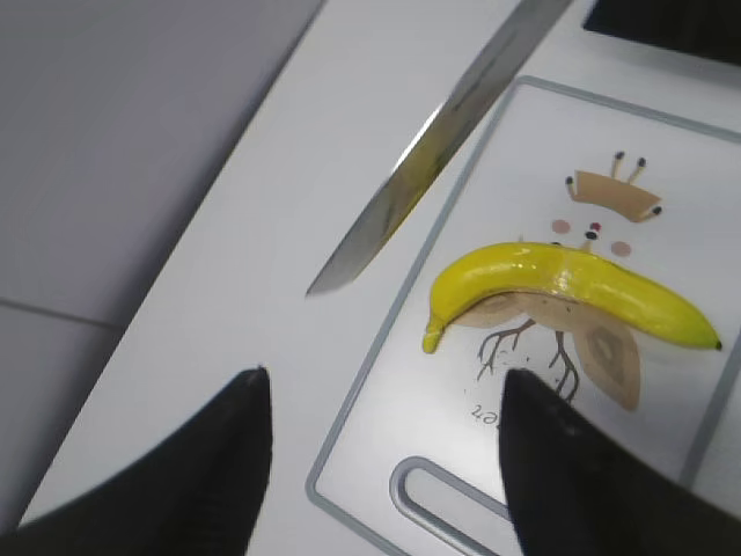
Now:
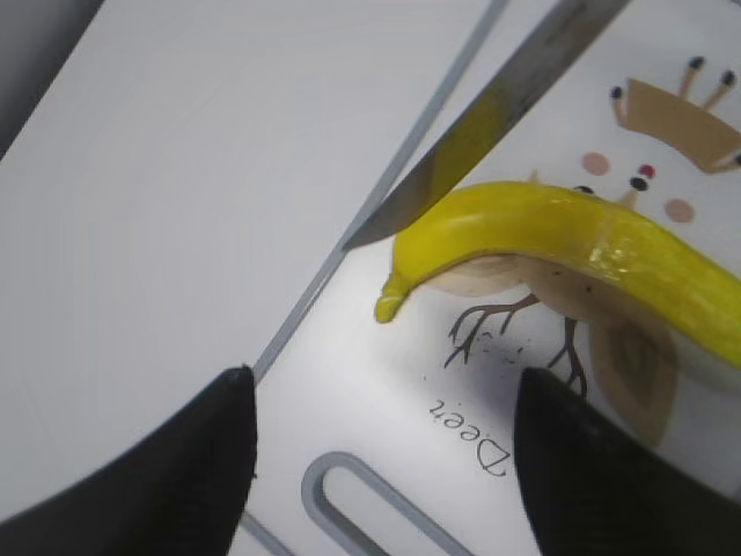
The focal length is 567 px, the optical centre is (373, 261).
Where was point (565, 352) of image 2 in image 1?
[559, 355]
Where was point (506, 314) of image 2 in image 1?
[514, 335]
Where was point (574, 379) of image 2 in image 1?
[569, 373]
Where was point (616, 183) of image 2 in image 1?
[576, 237]
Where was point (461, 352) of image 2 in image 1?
[487, 367]
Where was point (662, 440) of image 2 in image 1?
[638, 405]
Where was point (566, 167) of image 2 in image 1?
[541, 230]
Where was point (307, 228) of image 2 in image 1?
[370, 296]
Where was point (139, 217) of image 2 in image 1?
[253, 305]
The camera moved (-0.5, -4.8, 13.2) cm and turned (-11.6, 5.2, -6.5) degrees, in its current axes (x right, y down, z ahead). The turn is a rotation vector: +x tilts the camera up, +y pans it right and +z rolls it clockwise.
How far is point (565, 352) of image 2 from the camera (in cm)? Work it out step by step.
In image 1: (559, 355)
Lens distortion: small
Without the rotation = (559, 355) rotated by (11.6, -5.2, 6.5) degrees = (496, 255)
Disparity in y = 255 - 352 = -97 px
Pixels from centre = 255 - 261 = -6 px
Depth = (focal length * move down - pixels from centre * move ahead) / disparity = (567 * (-4.8) - (-6) * 13.2) / (-97) = (-2721.6 - (-79.2)) / (-97) = -2642.4 / (-97) = 27.2 cm
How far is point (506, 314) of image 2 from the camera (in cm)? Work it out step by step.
In image 1: (514, 335)
Lens distortion: small
Without the rotation = (514, 335) rotated by (11.6, -5.2, 6.5) degrees = (457, 232)
Disparity in y = 232 - 314 = -82 px
Pixels from centre = 232 - 261 = -29 px
Depth = (focal length * move down - pixels from centre * move ahead) / disparity = (567 * (-4.8) - (-29) * 13.2) / (-82) = (-2721.6 - (-382.8)) / (-82) = -2338.8 / (-82) = 28.5 cm
